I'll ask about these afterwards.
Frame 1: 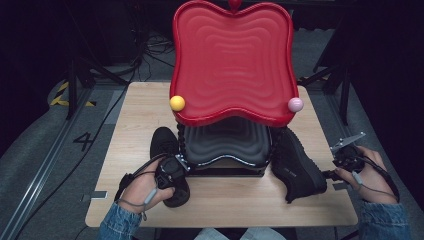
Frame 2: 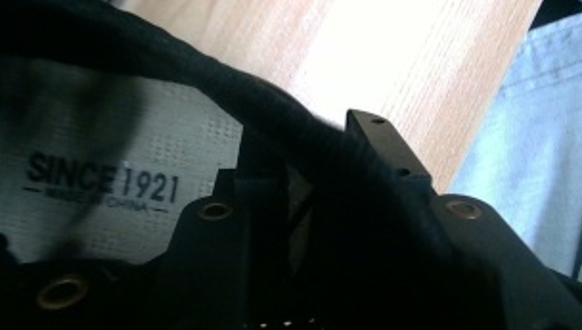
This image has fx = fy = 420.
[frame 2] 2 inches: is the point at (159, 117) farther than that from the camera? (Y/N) Y
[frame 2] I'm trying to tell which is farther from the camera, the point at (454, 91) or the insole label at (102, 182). The point at (454, 91)
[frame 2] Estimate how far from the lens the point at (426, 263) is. ~2.8 inches
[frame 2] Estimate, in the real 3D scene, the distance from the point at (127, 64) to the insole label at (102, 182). ~1.5 inches
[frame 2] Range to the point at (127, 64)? ~5.0 inches
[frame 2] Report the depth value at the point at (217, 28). ~5.9 inches
